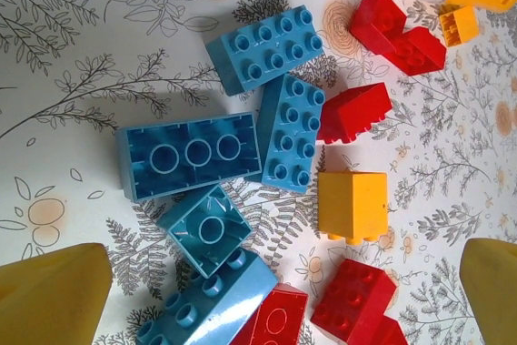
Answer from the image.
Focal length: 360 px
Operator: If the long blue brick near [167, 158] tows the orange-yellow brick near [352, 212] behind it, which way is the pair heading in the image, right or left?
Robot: left
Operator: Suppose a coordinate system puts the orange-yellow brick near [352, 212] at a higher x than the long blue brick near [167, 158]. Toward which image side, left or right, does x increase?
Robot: right
